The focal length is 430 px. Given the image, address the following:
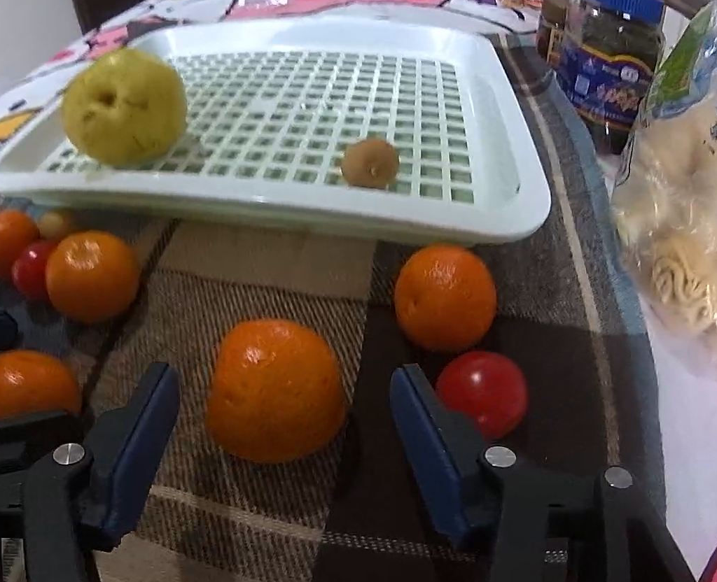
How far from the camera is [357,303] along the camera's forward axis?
174mm

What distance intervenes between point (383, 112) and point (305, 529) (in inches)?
9.16

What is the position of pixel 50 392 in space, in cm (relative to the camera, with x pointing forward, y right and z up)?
(11.2, -9.9, -3.6)

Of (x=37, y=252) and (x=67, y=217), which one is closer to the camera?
(x=37, y=252)

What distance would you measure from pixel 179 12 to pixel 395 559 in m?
0.684

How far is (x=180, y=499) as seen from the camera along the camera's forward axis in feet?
0.393

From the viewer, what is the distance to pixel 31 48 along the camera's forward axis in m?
1.165

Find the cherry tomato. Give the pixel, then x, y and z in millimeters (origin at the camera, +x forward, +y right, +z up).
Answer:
(482, 401), at (125, 39, -34)

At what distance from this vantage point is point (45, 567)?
0.130 ft

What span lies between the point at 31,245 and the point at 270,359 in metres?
0.141

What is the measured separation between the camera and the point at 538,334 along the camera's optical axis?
0.167 metres

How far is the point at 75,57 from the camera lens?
0.417 meters

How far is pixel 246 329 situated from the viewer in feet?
0.397

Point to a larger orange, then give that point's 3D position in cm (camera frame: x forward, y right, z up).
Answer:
(277, 391), at (11.0, -2.1, -2.7)

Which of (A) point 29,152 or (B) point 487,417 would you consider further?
(A) point 29,152

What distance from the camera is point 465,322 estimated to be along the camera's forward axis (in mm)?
142

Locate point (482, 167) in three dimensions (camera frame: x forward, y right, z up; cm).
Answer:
(21.8, 6.8, 6.4)

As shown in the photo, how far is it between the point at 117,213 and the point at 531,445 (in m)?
0.225
